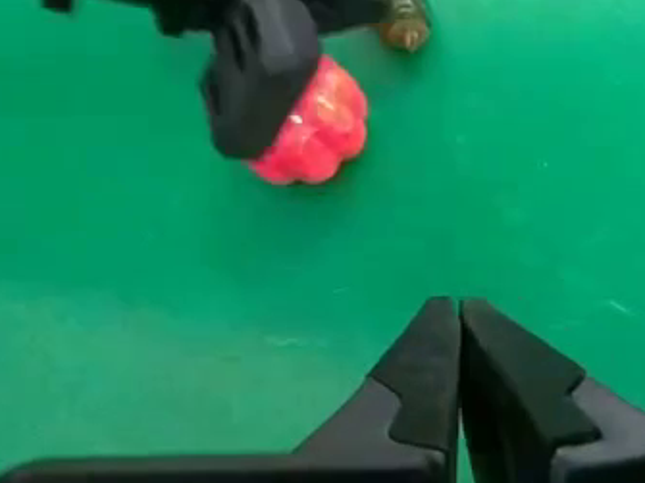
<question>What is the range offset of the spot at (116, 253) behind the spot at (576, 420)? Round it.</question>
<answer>38 cm</answer>
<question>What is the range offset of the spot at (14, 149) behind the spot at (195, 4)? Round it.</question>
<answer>26 cm</answer>
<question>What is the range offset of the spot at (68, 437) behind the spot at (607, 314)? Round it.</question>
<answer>10 cm</answer>
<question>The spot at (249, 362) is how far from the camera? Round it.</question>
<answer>39 cm</answer>
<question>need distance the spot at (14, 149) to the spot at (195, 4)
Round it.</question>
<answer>32 cm</answer>
